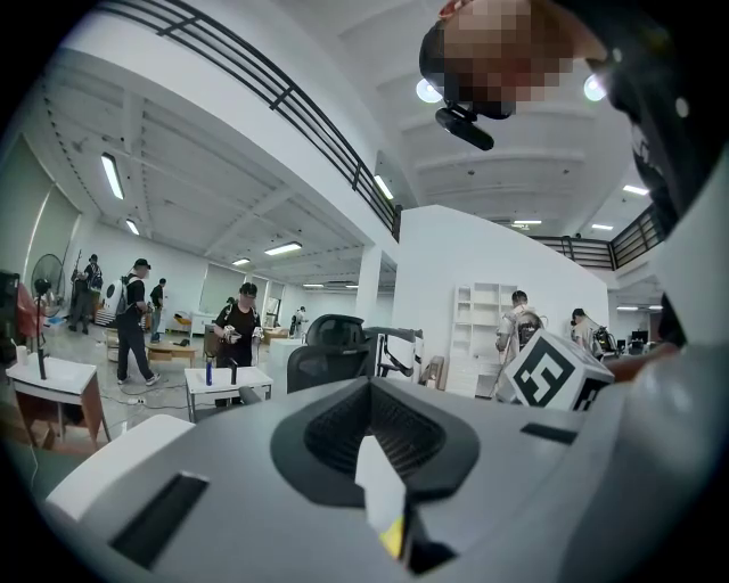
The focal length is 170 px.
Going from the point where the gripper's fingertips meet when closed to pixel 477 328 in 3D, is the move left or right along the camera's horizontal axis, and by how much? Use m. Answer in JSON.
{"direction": "right", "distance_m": 1.701}

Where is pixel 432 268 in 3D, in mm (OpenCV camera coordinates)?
(1232, -430, 2915)

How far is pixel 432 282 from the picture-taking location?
112.59 inches

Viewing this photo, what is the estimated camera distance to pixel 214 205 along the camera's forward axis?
7.081 feet

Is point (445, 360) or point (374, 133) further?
point (374, 133)

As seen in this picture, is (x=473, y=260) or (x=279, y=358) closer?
(x=473, y=260)

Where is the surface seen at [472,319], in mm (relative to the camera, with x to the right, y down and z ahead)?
(1614, 404, 2277)

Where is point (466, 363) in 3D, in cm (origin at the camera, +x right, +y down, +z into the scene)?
(135.8, 94.4, 196.2)

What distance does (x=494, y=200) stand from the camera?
4608 millimetres

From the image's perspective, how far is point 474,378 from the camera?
188.4 centimetres

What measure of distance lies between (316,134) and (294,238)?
199.7 centimetres

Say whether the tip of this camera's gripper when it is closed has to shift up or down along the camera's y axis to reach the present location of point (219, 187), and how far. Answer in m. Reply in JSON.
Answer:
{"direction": "up", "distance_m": 1.482}

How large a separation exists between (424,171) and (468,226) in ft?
9.874

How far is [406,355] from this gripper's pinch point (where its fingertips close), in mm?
1825

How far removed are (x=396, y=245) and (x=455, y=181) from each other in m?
3.533

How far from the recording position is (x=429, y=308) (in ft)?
9.106

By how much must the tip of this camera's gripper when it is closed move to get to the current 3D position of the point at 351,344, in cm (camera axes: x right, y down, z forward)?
(-6.3, 19.4, 67.8)

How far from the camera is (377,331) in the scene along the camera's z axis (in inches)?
73.94

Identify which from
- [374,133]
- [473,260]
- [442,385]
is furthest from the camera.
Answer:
[374,133]

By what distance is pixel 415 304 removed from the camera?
9.651 feet

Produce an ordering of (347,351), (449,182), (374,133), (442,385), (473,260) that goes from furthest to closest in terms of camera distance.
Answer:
(449,182)
(374,133)
(473,260)
(442,385)
(347,351)

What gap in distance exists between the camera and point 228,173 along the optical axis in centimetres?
149.5

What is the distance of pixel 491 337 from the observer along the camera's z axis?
7.011 feet

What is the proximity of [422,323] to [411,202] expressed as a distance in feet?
13.335

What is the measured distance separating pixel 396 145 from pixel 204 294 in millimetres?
6966

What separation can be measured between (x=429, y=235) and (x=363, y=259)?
143.8 centimetres
